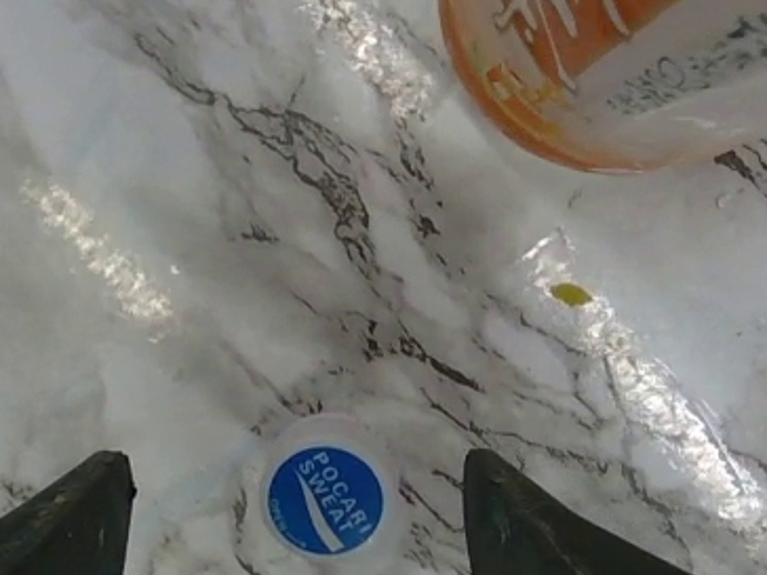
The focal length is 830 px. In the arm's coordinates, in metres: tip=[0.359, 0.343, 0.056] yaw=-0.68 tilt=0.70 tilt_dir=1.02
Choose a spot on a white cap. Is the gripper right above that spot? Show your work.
White cap: at (329, 489)
Where the gripper would land: (312, 433)
Offset right in the picture ≈ 0.004 m
Offset up in the picture ≈ -0.012 m
Picture right, in the arm's axes = (cos(yaw), sin(yaw)) = (cos(-0.68), sin(-0.68)) = (0.778, -0.629)
Picture up, in the arm's axes = (-sin(yaw), cos(yaw)) = (0.629, 0.778)
Move = offset right × picture right + offset up × picture up = 0.004 × (0.778, -0.629) + (-0.012) × (0.629, 0.778) = (-0.004, -0.012) m
Goal = tip + move = (0.359, 0.343) + (-0.004, -0.012) = (0.355, 0.331) m
Distance to move = √((-0.004)² + (-0.012)²) = 0.013 m
Lined up (within 0.02 m)? 0.013 < 0.02, so yes
